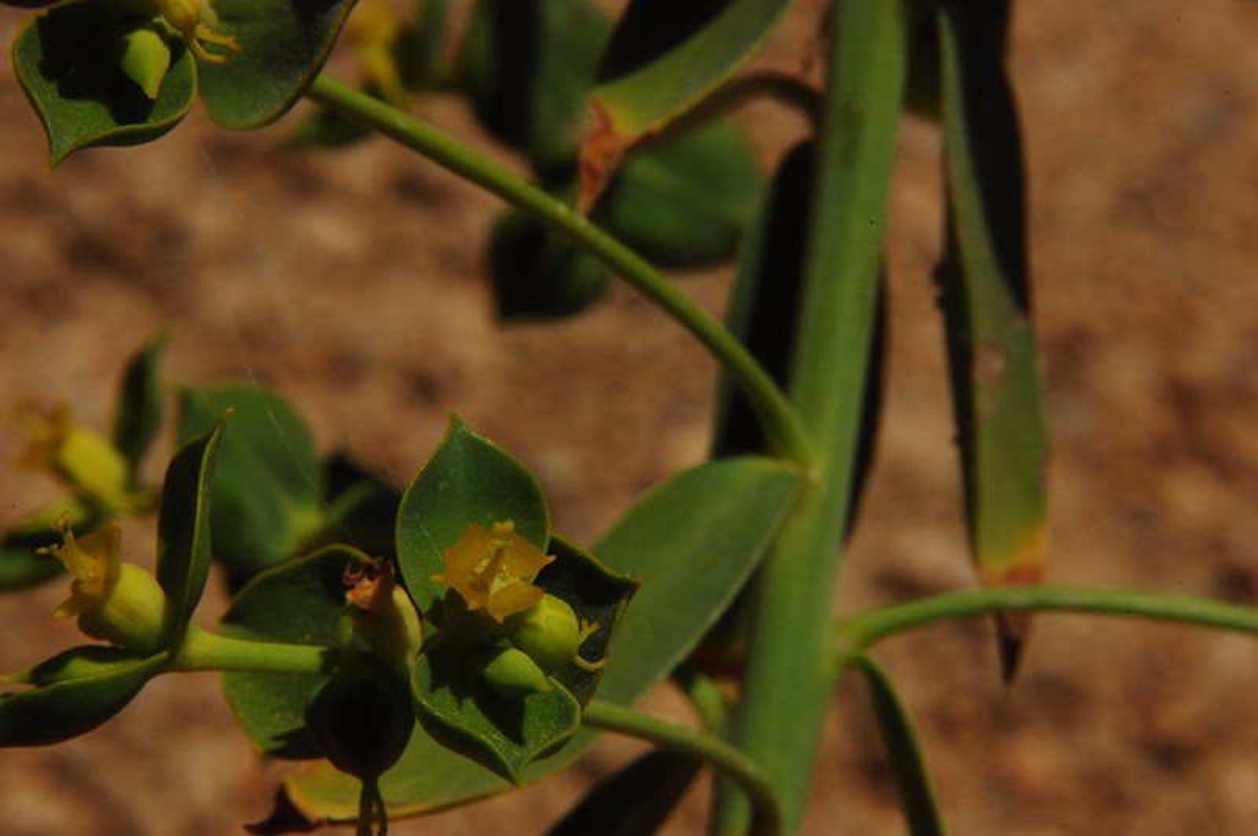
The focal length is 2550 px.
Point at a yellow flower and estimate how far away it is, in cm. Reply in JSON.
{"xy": [109, 590], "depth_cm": 8.3}
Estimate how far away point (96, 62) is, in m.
0.09
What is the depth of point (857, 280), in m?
0.12
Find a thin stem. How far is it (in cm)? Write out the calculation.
Location: (585, 236)
Endpoints: (321, 76), (807, 443)
Size in the image = sqrt((807 - 321)**2 + (443 - 76)**2) = 609 px
Physical size ~ 2.4 cm
Distance from the camera = focal length * physical size / size in the image = 2550 * 2.4 / 609 = 10.0 cm
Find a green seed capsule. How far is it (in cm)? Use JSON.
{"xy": [362, 718], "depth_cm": 8.3}
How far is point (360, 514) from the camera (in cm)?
13.8
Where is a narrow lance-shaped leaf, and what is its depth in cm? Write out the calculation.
Location: (648, 632)
Endpoints: (308, 816), (794, 472)
Size in the image = sqrt((794 - 308)**2 + (816 - 472)**2) = 595 px
Physical size ~ 2.6 cm
Distance from the camera = focal length * physical size / size in the image = 2550 * 2.6 / 595 = 11.1 cm
